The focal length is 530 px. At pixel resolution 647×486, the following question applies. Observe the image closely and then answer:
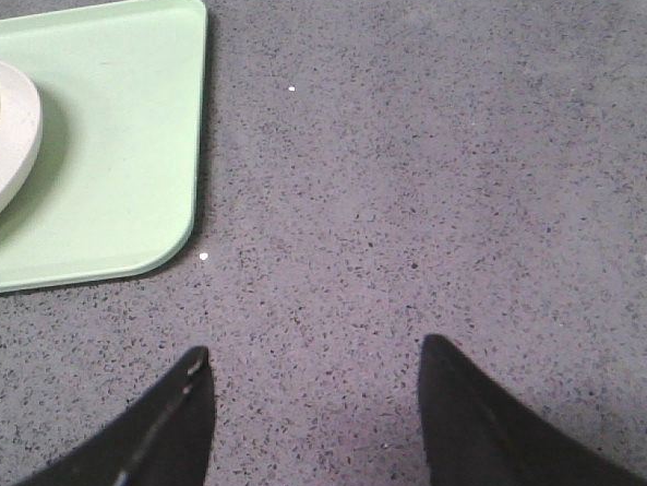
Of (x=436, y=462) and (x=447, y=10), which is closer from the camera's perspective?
(x=436, y=462)

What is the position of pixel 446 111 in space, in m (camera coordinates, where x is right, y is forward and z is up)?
(0.078, 0.337, 0.083)

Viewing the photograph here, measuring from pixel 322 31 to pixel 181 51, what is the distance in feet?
0.355

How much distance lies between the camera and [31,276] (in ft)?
0.971

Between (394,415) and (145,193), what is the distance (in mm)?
199

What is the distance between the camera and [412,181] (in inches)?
12.17

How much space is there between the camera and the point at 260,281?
286 mm

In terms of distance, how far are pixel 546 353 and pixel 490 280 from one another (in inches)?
1.69

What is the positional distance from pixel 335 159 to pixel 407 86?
77mm

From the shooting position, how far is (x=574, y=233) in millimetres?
276

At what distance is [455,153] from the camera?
12.49 inches

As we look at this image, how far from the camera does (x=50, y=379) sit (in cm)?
27.0

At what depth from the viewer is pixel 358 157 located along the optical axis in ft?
1.069

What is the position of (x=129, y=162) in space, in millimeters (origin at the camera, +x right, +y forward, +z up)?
(-126, 347, 52)

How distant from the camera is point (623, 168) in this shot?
0.966ft

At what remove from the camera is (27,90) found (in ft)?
1.243

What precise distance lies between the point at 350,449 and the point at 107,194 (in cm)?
21.4

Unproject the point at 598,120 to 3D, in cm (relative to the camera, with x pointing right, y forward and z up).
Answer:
(16.1, 31.6, 7.2)

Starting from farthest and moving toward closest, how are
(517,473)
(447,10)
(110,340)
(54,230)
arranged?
(447,10)
(54,230)
(110,340)
(517,473)

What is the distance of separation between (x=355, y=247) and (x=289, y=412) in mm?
93

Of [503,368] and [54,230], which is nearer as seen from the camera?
[503,368]

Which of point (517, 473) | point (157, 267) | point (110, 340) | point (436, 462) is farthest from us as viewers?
point (157, 267)

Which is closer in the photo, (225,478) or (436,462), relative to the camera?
(436,462)
